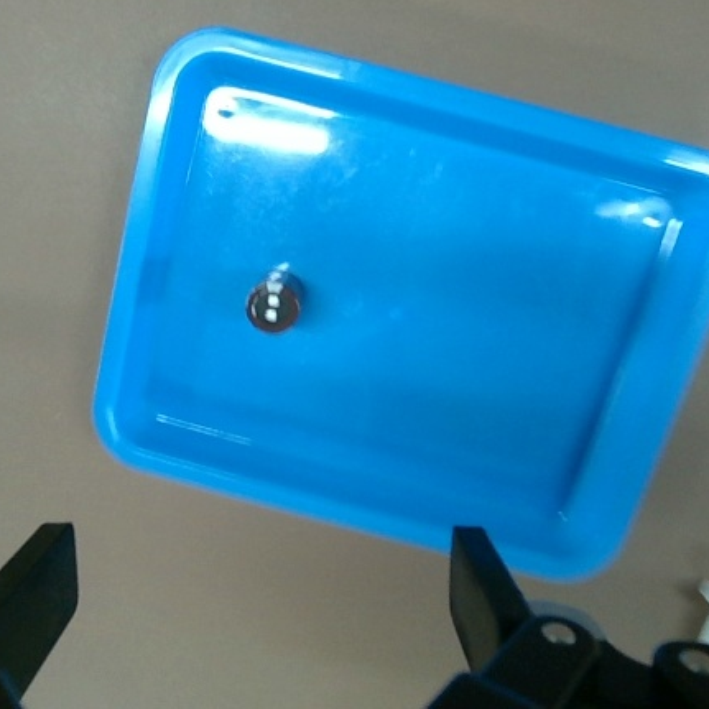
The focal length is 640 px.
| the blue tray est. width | 0.332m |
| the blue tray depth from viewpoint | 0.383m |
